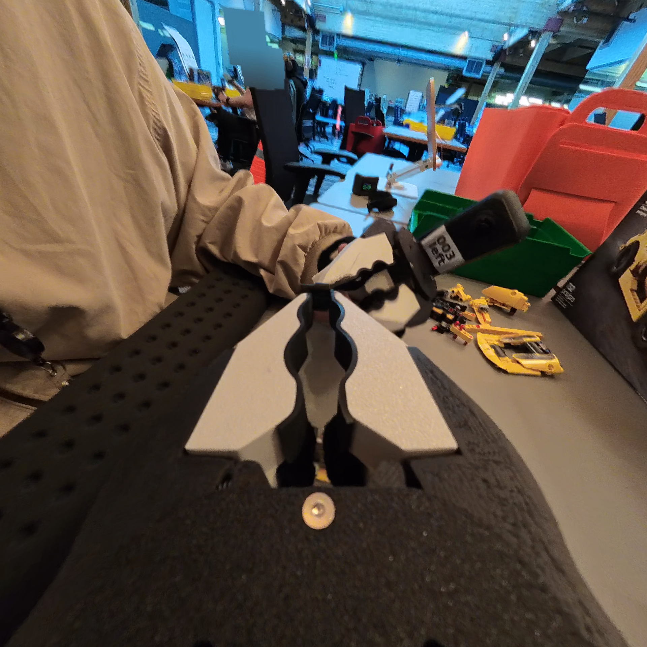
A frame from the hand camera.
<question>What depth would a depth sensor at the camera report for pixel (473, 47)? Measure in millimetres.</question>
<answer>approximately 4914 mm</answer>
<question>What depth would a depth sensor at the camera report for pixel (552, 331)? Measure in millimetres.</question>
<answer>approximately 438 mm</answer>
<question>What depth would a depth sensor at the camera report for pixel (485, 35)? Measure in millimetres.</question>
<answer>approximately 4791 mm</answer>
